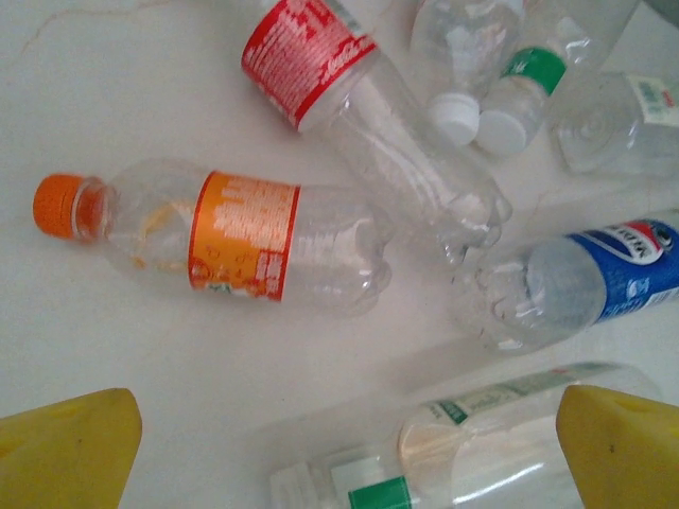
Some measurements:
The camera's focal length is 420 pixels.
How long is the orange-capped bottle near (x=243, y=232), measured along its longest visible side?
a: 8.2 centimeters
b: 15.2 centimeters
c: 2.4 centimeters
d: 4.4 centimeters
b

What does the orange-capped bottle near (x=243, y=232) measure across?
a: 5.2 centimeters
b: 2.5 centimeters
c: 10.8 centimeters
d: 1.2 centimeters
a

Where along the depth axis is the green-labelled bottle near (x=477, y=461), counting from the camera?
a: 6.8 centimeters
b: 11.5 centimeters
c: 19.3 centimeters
c

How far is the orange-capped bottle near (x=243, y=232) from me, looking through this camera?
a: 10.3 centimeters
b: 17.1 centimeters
b

